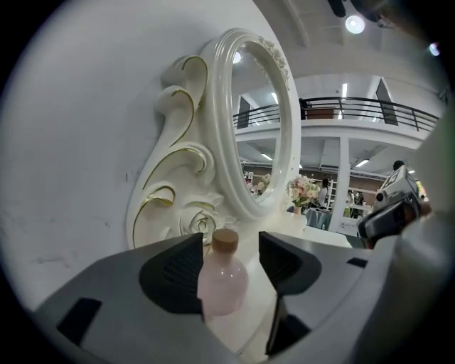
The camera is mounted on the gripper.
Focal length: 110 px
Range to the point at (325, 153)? 310.9 centimetres.
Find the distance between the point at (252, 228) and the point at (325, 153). 464.1 centimetres.
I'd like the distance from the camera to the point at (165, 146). 10.6 centimetres.
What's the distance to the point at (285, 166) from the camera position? 47.7 centimetres.
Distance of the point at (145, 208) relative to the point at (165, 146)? 7.0 centimetres.
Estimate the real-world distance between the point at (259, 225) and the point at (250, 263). 14.5 centimetres.
